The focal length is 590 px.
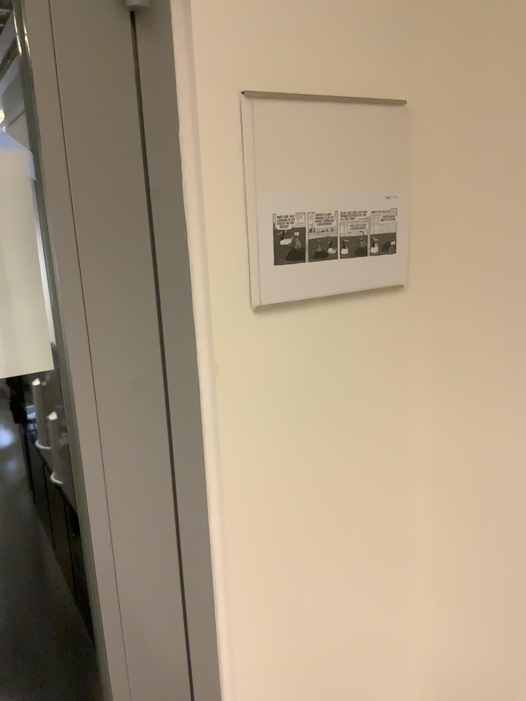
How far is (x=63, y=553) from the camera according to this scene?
2.61 metres

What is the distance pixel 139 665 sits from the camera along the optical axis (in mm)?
664

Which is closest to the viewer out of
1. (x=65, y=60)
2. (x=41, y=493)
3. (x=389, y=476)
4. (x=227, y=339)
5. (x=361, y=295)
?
(x=65, y=60)

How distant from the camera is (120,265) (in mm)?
568

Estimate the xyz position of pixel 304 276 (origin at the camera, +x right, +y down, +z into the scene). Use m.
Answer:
(0.05, -0.07, 0.65)

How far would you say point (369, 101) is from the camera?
652mm

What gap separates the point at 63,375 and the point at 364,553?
457 millimetres

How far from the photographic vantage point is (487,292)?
0.66m

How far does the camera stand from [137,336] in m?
0.59

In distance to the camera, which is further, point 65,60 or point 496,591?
point 496,591

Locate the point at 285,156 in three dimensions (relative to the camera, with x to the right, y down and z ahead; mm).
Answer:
(24, -194, 609)

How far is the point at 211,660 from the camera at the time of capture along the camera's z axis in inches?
28.1

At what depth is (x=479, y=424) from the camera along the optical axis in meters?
0.70

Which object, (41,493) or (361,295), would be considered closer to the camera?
(361,295)

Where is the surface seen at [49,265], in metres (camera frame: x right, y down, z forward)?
(-0.20, -0.07, 0.57)

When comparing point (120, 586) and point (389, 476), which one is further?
point (389, 476)

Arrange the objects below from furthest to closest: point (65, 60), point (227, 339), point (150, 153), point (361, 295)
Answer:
point (361, 295) > point (227, 339) > point (150, 153) > point (65, 60)

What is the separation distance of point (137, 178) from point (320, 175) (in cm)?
20

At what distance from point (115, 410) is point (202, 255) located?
18cm

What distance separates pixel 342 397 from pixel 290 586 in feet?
0.80

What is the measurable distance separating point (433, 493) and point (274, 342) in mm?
329

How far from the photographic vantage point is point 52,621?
7.79 ft

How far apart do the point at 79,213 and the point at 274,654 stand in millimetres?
576
